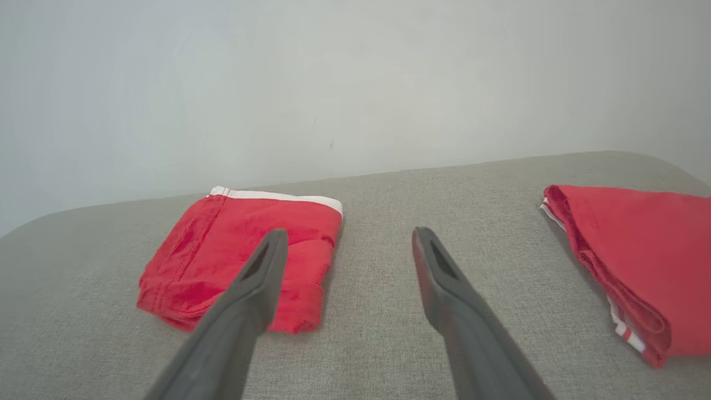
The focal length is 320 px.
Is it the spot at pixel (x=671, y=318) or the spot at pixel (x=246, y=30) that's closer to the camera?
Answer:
The spot at pixel (x=671, y=318)
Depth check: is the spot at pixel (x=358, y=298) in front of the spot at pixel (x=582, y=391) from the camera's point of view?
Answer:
No
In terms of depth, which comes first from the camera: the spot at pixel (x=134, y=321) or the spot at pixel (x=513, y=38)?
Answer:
The spot at pixel (x=134, y=321)
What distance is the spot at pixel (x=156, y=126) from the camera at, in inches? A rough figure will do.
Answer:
Approx. 24 inches
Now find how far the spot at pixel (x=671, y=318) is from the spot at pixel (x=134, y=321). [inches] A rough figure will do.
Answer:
Approx. 15 inches
